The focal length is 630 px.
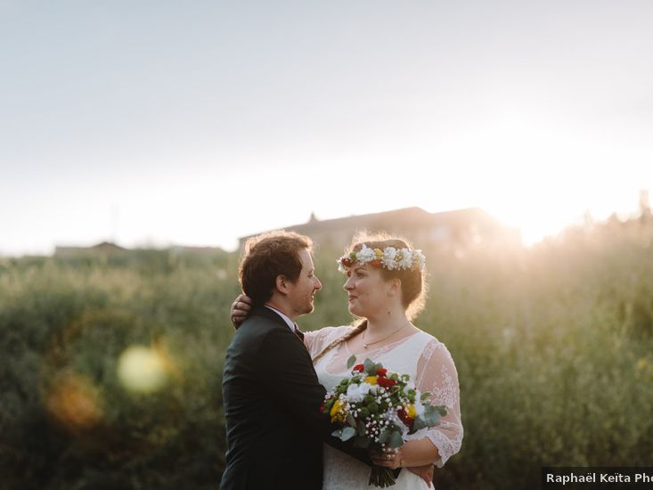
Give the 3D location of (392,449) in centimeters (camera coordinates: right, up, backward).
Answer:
(29, -91, -279)

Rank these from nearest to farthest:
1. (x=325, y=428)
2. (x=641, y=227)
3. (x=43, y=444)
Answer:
(x=325, y=428) → (x=43, y=444) → (x=641, y=227)

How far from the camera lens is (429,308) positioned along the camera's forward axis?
8.55 metres

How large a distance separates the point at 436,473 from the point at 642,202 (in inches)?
512

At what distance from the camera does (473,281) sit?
394 inches

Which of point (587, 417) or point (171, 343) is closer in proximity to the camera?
point (587, 417)

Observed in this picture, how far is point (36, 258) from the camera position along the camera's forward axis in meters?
26.7

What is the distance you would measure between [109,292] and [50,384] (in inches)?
120

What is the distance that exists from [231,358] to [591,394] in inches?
190

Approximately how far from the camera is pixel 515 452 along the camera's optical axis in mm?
6293

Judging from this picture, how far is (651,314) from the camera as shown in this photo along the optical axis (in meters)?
9.99

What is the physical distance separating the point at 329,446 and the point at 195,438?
476cm

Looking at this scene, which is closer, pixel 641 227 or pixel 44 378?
pixel 44 378

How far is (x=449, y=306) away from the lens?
8.61 metres

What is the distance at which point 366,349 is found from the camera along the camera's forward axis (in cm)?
350

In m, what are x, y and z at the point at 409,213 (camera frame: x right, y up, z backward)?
(4.49, 1.71, -34.18)

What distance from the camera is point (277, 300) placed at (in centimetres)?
324

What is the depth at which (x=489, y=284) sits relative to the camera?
10.1 m

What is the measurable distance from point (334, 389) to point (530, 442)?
4.08m

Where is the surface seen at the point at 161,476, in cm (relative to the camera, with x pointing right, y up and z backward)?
(-195, -274, -743)

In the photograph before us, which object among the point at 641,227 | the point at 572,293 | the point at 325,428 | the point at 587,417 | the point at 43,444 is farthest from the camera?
the point at 641,227

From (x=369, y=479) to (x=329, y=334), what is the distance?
3.39ft

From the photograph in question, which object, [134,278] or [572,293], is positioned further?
[134,278]
